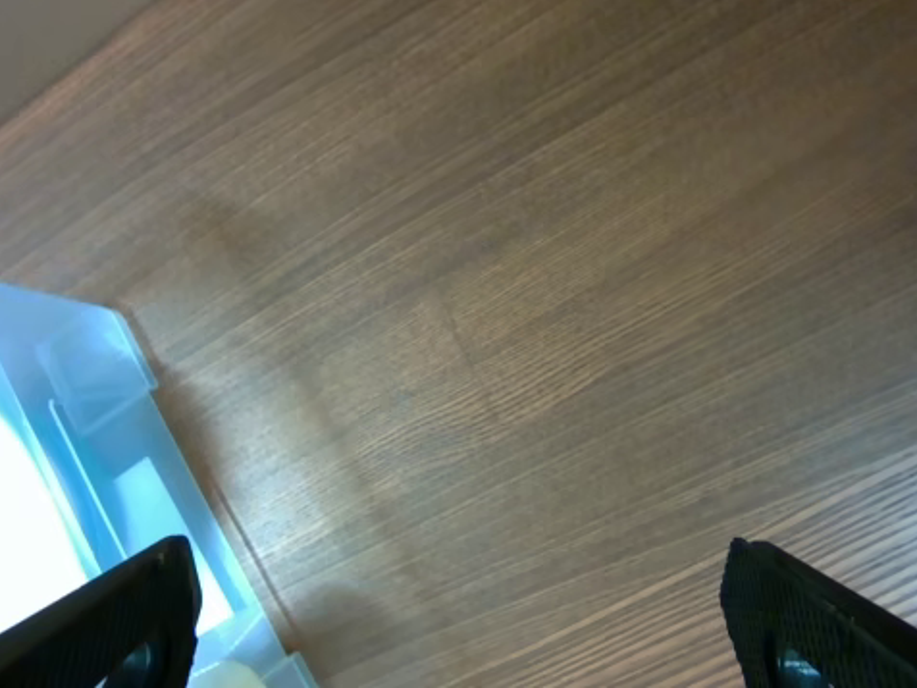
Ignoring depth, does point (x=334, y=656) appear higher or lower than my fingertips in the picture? lower
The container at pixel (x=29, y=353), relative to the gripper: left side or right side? left
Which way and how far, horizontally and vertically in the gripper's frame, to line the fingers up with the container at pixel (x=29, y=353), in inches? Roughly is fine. left by 10 in / down by 3 in
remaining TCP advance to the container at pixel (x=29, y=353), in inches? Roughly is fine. 9 in
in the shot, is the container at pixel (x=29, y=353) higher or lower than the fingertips higher
